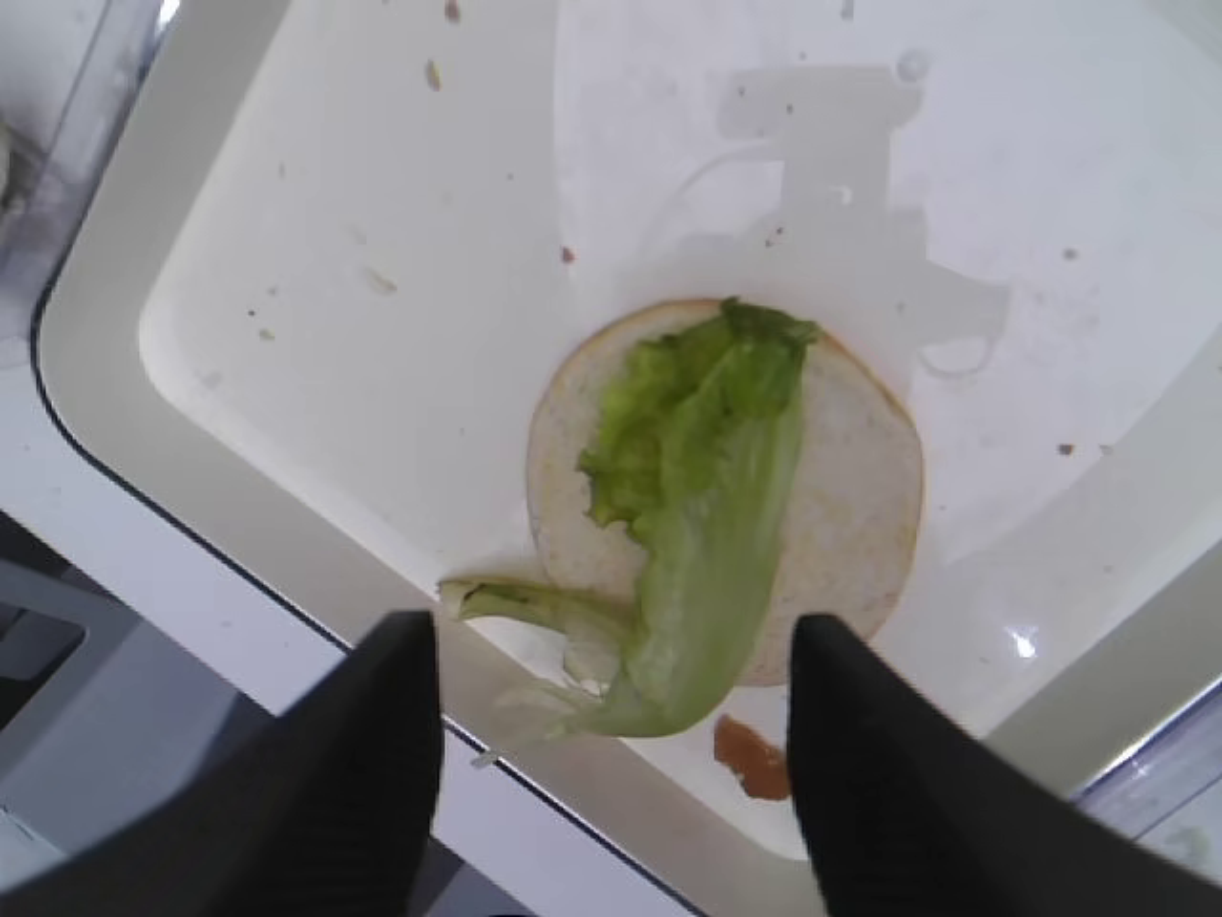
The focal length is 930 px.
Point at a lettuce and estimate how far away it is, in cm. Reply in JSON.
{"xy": [690, 463], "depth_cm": 18.0}
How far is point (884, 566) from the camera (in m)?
0.211
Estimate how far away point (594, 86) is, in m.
0.200
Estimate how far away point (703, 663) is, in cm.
19.6
